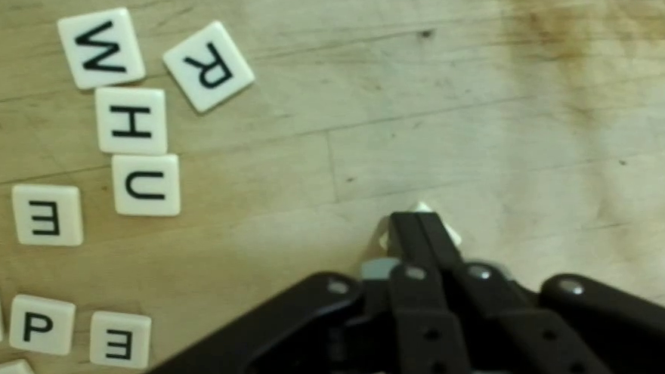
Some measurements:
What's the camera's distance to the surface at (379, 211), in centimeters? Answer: 17.2 cm.
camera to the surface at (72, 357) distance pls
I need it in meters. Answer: 0.182 m.
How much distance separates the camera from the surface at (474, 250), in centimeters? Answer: 17.9 cm.
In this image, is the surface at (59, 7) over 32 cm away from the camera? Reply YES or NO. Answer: NO.
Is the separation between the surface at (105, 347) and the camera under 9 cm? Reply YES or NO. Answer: NO.
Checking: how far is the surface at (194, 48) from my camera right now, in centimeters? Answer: 14.8 cm.
